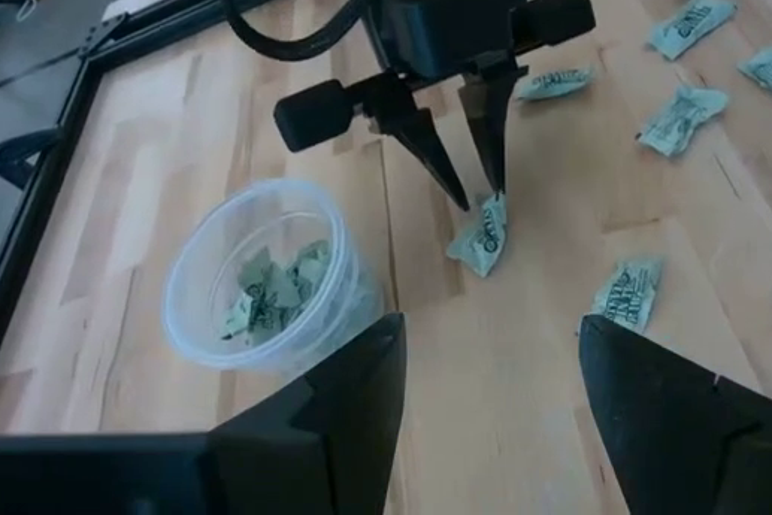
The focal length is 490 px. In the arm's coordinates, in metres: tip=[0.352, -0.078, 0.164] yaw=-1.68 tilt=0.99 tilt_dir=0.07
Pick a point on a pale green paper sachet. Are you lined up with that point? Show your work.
Pale green paper sachet: at (671, 127)
Going straight down, the gripper lands at: (561, 470)
Gap right in the image ≈ 0.094 m
Gap up in the image ≈ 0.187 m
Image right, in the arm's axes = (cos(yaw), sin(yaw)) = (cos(-1.68), sin(-1.68)) = (-0.109, -0.994)
Image up, in the arm's axes = (-sin(yaw), cos(yaw)) = (0.994, -0.109)
Move = gap right × image right + gap up × image up = 0.094 × (-0.109, -0.994) + 0.187 × (0.994, -0.109) = (0.176, -0.114) m
Goal = tip + move = (0.352, -0.078) + (0.176, -0.114) = (0.528, -0.192) m
Distance to move = √(0.176² + (-0.114)²) = 0.210 m
Lined up (within 0.02 m)? 0.210 ≥ 0.02, so no
